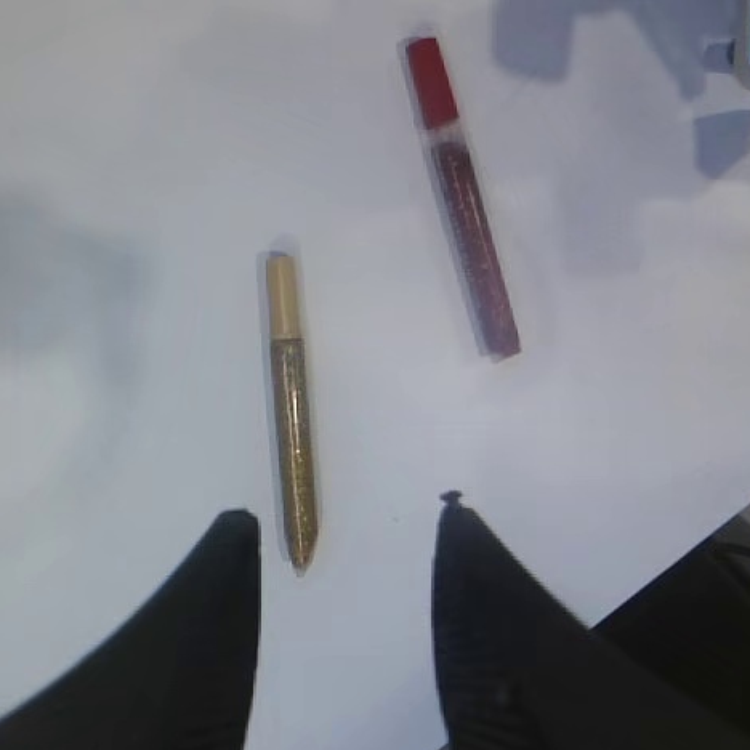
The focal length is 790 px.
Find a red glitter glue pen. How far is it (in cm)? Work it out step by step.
Position in the image: (439, 116)
Edge pixels: (419, 39), (504, 356)
Apparent size = sqrt((504 - 419)^2 + (356 - 39)^2) = 328 px
True size: about 12.9 cm
Depth = focal length * true size / apparent size = 790 * 12.9 / 328 = 31.1 cm
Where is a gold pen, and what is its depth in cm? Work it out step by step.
Position in the image: (287, 332)
Edge pixels: (279, 253), (304, 568)
Apparent size = sqrt((304 - 279)^2 + (568 - 253)^2) = 316 px
True size: about 12.7 cm
Depth = focal length * true size / apparent size = 790 * 12.7 / 316 = 31.8 cm
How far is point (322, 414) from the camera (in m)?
0.33
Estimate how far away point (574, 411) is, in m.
0.34
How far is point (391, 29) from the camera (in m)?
0.31
